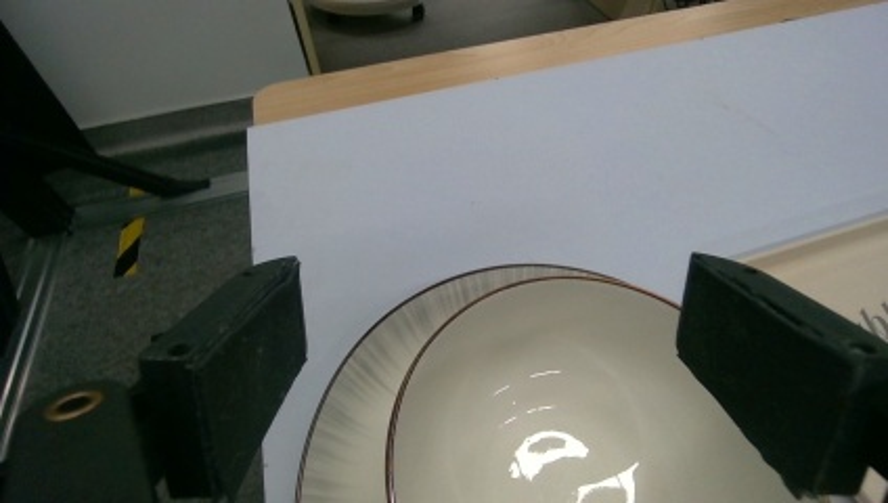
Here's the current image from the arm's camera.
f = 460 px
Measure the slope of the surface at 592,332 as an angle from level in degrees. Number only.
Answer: 30
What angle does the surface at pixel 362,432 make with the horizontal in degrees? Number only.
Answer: 47
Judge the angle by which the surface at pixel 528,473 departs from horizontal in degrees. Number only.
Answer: 2
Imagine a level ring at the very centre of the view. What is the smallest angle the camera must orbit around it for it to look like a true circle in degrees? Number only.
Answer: 39
